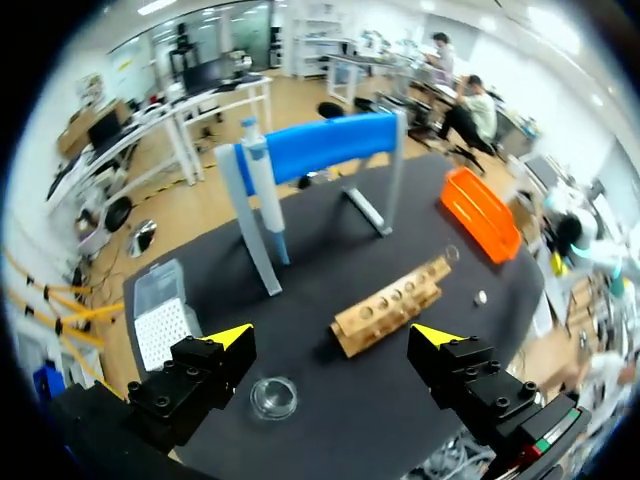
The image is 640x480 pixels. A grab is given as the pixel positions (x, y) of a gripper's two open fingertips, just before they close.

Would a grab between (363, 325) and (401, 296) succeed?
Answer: No

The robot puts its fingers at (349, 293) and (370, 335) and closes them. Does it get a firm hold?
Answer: No

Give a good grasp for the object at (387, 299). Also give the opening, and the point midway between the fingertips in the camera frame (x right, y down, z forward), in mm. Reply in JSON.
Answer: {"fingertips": [[384, 283], [414, 319]], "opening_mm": 85, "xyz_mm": [123, 90, 355]}

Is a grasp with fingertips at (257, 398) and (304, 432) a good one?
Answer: No

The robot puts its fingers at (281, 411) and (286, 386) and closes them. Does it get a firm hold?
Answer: No

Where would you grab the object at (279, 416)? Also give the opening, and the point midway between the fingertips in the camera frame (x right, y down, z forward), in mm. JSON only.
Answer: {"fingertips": [[254, 377], [298, 413]], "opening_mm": 89, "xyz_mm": [-84, 224, 263]}

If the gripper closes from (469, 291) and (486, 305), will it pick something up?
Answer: Yes

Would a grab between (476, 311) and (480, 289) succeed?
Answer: Yes

